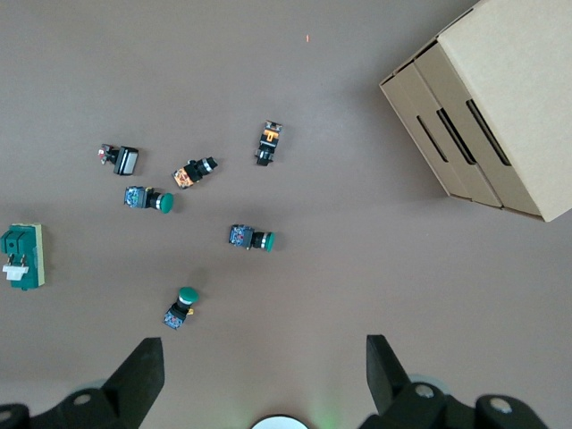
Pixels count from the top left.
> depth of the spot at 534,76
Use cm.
36.1
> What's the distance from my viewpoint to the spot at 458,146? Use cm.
47.5
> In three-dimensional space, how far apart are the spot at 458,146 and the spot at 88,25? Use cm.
63.4
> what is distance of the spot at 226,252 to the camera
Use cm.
66.2
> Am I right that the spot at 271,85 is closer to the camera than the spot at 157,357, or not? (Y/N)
N.
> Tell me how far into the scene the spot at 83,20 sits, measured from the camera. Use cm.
59.0
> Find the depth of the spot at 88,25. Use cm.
59.1
